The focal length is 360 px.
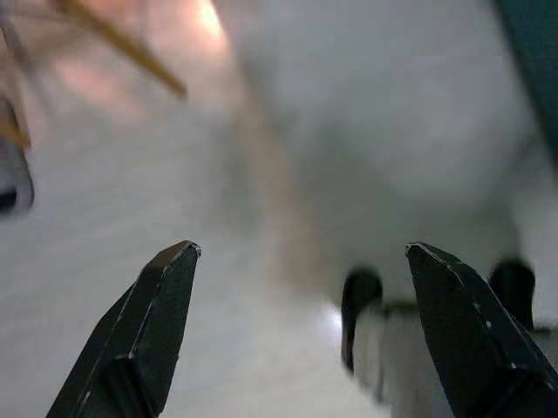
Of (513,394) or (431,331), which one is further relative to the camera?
(431,331)

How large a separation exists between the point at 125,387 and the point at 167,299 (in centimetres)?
2.0

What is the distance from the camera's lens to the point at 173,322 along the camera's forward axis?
8.6 centimetres

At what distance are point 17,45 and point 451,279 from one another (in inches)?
41.15

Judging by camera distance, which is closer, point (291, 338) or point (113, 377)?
point (113, 377)

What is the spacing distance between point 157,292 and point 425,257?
7.4 cm

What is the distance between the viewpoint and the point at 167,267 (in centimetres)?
8.7

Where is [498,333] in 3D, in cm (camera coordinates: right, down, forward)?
(4.4, 2.5, 7.0)

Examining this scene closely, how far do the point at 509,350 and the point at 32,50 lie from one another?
1.032m

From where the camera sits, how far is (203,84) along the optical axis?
2.366 ft

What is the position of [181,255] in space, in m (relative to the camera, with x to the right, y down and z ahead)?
(-0.027, 0.013, 0.097)

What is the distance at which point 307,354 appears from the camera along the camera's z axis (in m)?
0.623

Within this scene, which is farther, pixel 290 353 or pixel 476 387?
pixel 290 353

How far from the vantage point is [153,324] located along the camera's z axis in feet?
0.249

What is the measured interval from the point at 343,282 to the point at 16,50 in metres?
0.890

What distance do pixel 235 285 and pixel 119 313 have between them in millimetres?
595

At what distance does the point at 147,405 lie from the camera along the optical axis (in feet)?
0.240

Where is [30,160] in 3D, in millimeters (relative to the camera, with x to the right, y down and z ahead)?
(-546, -103, 768)

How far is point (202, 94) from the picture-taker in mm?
722

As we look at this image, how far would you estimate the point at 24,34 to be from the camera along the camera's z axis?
810 millimetres

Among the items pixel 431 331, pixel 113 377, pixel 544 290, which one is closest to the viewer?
pixel 113 377

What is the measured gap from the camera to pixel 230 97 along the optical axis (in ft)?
2.355

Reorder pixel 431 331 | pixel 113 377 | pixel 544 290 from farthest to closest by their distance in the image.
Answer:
pixel 544 290, pixel 431 331, pixel 113 377
